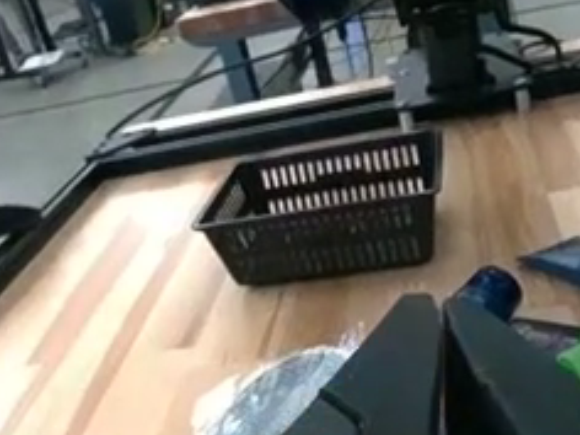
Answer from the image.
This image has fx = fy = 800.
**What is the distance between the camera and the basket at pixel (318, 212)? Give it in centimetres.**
about 47.6 centimetres

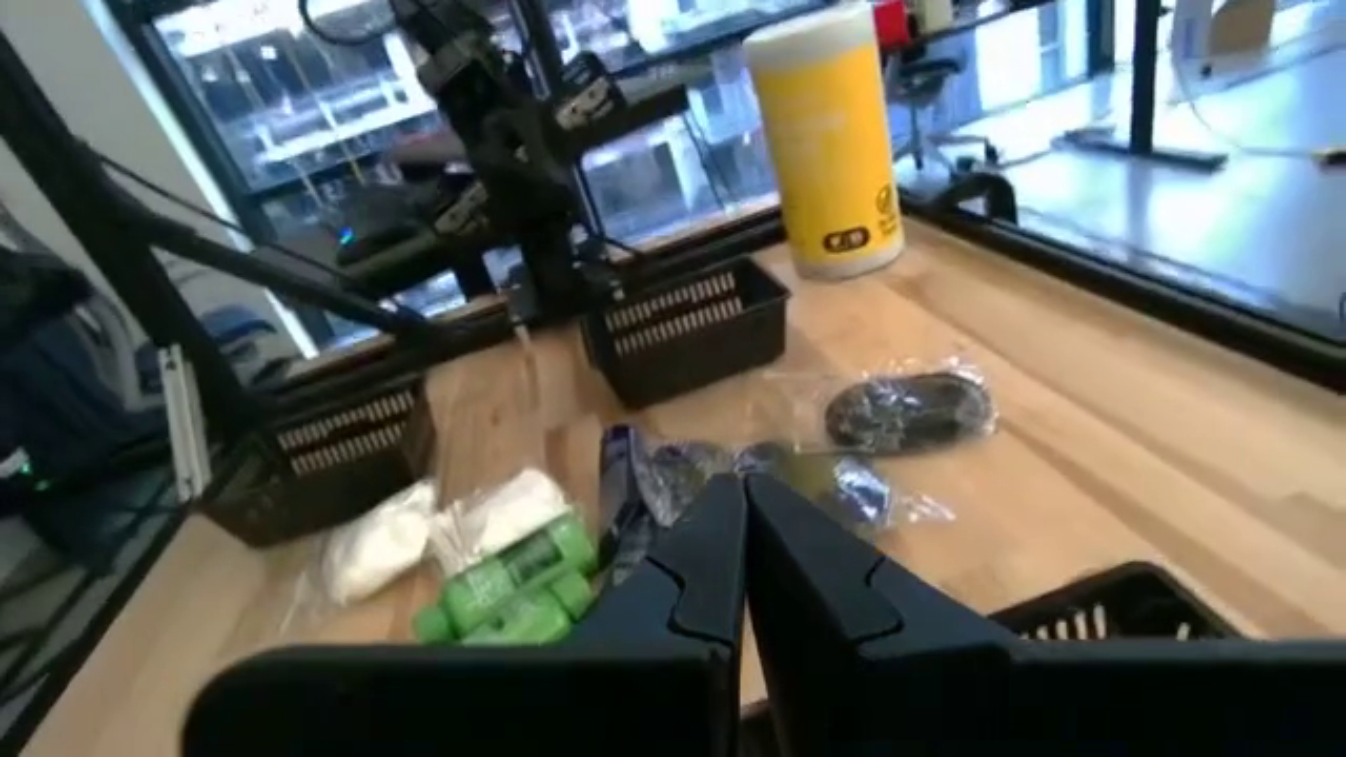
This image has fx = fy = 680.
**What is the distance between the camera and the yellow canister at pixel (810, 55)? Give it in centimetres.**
about 53.5 centimetres

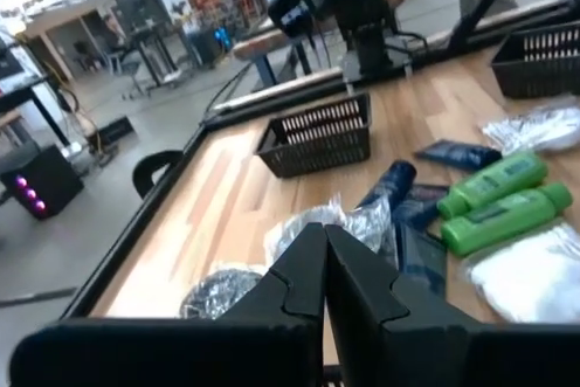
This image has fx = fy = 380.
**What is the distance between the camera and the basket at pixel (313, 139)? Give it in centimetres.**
about 46.5 centimetres

